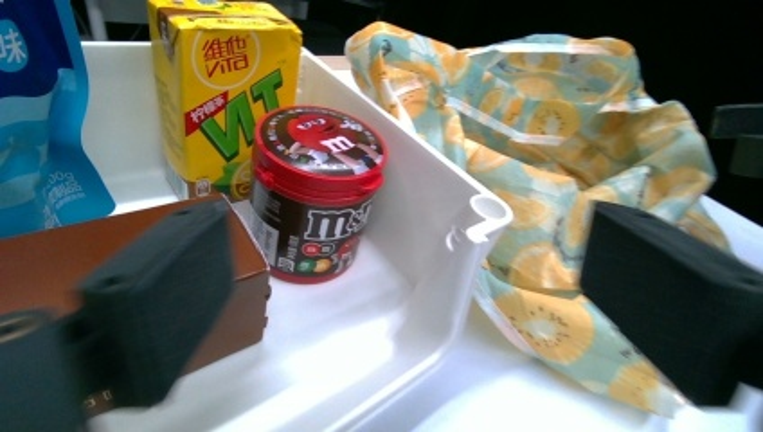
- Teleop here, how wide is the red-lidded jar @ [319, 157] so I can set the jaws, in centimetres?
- 5.7 cm
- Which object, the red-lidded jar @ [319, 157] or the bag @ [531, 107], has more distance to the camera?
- The bag sits farther back.
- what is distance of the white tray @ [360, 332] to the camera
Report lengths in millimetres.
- The white tray @ [360, 332] sits about 200 mm away.
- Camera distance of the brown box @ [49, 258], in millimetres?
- About 128 mm from the camera.
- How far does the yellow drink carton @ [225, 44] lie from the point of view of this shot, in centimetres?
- Approximately 18.2 cm.
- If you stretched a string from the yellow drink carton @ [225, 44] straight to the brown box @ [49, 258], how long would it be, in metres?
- Somewhere around 0.115 m.
